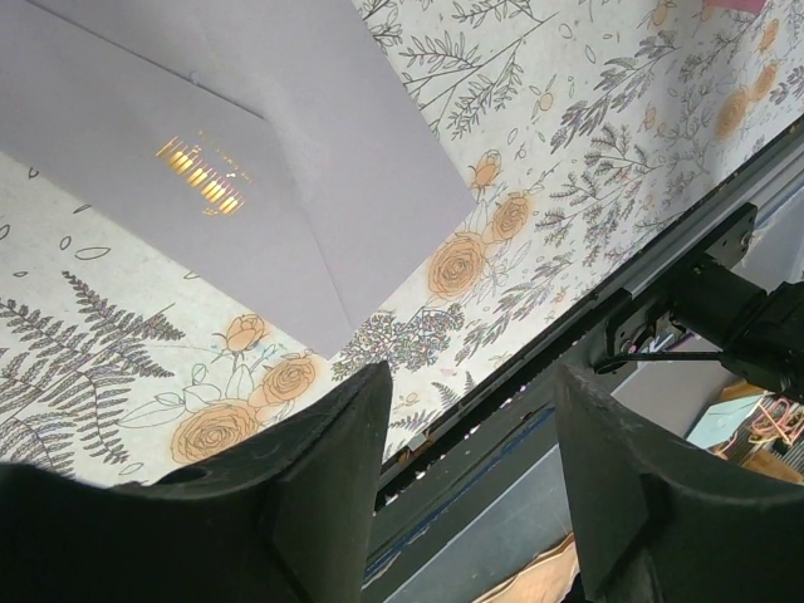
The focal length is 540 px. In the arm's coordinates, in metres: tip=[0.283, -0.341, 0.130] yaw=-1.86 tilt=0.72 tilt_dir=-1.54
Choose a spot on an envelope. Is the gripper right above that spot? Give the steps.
Envelope: at (302, 201)
Going straight down, the gripper lands at: (289, 218)
Gap right in the picture ≈ 0.007 m
Gap up in the picture ≈ 0.006 m
Picture right, in the arm's axes = (cos(yaw), sin(yaw)) = (cos(-1.86), sin(-1.86)) = (-0.285, -0.958)
Picture up, in the arm's axes = (-sin(yaw), cos(yaw)) = (0.958, -0.285)
Move = gap right × picture right + gap up × picture up = 0.007 × (-0.285, -0.958) + 0.006 × (0.958, -0.285) = (0.004, -0.008) m
Target = tip + move = (0.283, -0.341) + (0.004, -0.008) = (0.287, -0.349) m
Distance to move = √(0.004² + (-0.008)²) = 0.009 m
Lined up (within 0.02 m)? 0.009 < 0.02, so yes
